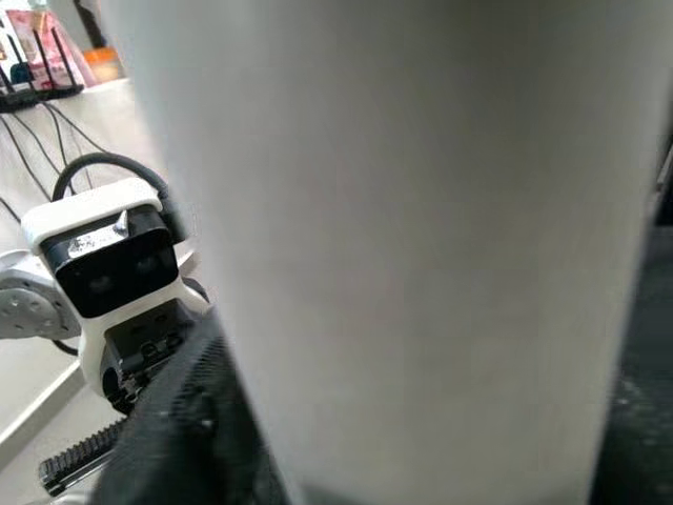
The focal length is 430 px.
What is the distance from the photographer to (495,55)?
36mm

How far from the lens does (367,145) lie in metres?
0.040

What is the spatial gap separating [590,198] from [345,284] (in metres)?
0.026

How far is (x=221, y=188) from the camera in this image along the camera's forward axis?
0.048 meters

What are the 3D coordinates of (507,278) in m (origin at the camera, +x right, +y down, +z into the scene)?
(0.018, 0.003, 0.045)

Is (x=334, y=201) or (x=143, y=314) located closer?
(x=334, y=201)

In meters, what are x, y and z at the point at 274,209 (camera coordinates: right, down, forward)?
(-0.007, -0.004, 0.046)

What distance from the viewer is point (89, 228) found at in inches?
6.80

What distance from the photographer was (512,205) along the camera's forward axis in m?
0.042

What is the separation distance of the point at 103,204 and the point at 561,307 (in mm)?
182

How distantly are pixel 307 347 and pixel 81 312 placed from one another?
0.530 ft

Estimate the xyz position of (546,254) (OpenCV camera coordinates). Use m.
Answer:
(0.022, 0.000, 0.045)

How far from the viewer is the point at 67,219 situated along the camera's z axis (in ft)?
0.559

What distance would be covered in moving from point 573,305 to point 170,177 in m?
0.049

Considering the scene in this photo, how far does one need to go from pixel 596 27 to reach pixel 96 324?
0.200 metres

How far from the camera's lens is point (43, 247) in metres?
0.166

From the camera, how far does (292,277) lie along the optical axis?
49 millimetres

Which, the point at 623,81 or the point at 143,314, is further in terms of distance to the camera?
the point at 143,314

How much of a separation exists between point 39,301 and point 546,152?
28.8cm

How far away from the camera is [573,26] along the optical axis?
3.6cm

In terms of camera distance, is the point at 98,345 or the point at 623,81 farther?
the point at 98,345
